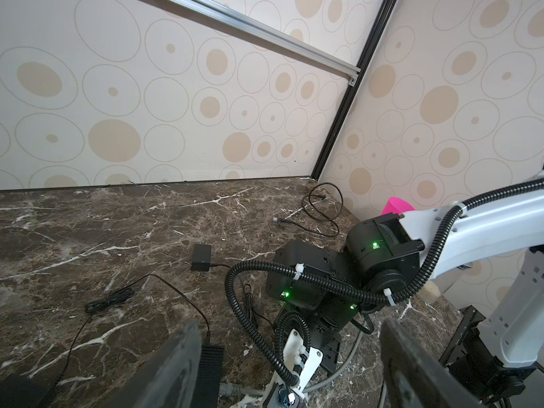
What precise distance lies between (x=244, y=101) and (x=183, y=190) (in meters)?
0.316

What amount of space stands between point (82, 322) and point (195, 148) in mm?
484

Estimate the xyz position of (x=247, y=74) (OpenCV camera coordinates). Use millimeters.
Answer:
(-70, -353, 675)

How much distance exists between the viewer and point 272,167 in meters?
0.933

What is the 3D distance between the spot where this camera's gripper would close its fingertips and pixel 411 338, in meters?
0.046

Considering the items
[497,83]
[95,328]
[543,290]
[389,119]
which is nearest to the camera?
[543,290]

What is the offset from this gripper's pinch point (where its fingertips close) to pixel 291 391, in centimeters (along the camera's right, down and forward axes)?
(1.7, 15.1, 16.9)

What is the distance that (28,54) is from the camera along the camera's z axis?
0.451m

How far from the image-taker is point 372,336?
0.477 meters

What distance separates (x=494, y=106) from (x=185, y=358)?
85.8cm

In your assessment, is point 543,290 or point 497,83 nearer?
point 543,290

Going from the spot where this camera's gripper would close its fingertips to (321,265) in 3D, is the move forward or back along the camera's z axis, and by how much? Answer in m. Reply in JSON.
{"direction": "forward", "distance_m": 0.172}

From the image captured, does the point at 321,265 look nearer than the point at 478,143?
Yes

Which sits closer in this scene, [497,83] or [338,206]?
[497,83]

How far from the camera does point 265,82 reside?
716mm

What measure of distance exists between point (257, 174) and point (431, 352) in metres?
0.729

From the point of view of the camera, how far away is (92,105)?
1.769 ft

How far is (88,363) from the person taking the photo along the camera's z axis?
1.084ft

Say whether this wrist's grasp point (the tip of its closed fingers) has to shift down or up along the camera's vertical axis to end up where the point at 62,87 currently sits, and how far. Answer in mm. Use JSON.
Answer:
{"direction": "up", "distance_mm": 271}

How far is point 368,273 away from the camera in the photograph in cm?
23.9

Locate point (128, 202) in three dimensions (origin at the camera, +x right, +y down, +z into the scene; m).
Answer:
(-0.345, -0.003, 0.585)

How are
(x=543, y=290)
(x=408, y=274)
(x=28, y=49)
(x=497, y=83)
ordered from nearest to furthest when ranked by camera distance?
(x=408, y=274) → (x=543, y=290) → (x=28, y=49) → (x=497, y=83)

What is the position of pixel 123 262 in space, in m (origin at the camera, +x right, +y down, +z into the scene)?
(-0.281, 0.104, 0.459)

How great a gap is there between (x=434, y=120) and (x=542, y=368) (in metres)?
0.687

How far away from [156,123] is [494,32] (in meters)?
0.926

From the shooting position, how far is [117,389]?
0.317 metres

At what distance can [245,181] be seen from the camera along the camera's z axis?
830 mm
